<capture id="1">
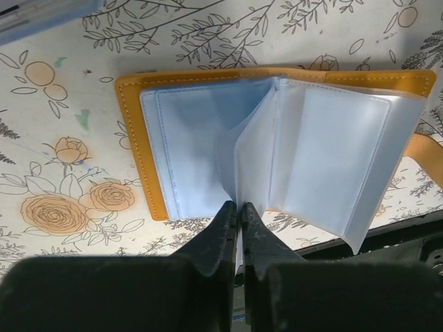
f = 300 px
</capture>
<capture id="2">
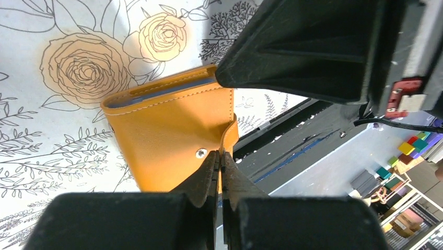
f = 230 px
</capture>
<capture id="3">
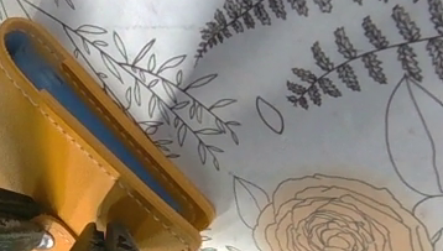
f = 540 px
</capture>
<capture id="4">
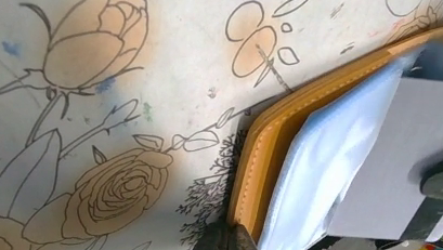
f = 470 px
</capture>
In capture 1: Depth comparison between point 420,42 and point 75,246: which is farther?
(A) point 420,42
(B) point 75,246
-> (B) point 75,246
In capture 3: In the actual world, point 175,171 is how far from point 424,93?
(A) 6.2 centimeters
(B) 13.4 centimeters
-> (A) 6.2 centimeters
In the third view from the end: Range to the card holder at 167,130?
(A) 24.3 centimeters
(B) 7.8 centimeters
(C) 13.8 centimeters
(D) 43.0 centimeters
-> (C) 13.8 centimeters
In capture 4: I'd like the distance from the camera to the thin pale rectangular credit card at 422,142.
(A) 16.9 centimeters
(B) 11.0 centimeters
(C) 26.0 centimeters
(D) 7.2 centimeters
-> (A) 16.9 centimeters
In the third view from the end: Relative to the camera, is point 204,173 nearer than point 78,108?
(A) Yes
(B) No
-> (A) Yes
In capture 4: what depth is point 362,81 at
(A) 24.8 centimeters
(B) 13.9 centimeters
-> (B) 13.9 centimeters
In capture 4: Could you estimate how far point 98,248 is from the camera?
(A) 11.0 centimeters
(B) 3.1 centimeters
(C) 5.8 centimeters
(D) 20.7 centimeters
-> (A) 11.0 centimeters
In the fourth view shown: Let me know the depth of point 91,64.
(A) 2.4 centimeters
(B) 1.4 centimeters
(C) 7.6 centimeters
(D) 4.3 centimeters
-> (C) 7.6 centimeters
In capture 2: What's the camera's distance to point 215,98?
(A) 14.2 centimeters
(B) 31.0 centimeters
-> (A) 14.2 centimeters
